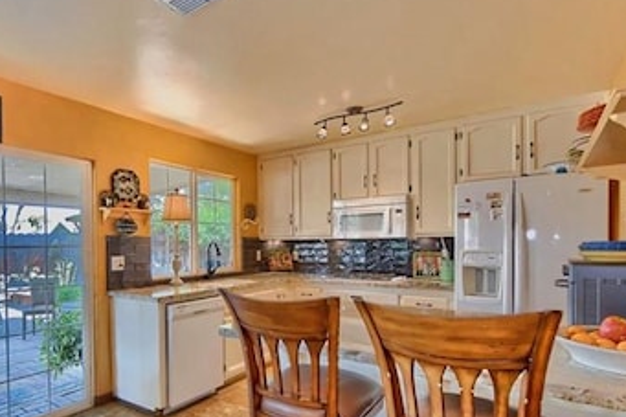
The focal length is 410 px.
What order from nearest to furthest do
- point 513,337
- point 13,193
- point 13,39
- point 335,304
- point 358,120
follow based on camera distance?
point 513,337, point 335,304, point 13,39, point 13,193, point 358,120

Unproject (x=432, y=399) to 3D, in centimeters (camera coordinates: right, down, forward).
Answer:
(28, 49, 105)

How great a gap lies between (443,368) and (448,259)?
3.13 metres

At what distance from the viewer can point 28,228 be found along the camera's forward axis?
8.35 ft

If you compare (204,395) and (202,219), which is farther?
(202,219)

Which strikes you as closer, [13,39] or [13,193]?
[13,39]

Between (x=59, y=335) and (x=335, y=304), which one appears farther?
(x=59, y=335)

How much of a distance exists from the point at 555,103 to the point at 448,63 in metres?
1.29

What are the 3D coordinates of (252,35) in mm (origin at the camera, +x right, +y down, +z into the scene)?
(-351, -879, 2179)

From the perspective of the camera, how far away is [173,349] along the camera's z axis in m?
2.79

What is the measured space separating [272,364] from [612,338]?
100 centimetres

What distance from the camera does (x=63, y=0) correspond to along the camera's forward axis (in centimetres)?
170

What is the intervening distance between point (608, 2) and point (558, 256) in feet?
5.37

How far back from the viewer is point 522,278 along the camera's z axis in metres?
3.23

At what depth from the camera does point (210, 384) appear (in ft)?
10.2

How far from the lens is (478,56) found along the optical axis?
267 cm

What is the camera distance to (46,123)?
2633mm

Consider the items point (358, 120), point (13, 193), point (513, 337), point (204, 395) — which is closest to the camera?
point (513, 337)

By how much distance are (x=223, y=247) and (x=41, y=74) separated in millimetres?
2444

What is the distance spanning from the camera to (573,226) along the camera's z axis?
316 centimetres

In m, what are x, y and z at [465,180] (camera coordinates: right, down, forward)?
(1.19, -0.19, 3.73)

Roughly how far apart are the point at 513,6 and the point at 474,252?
182cm

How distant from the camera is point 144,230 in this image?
3.32 metres
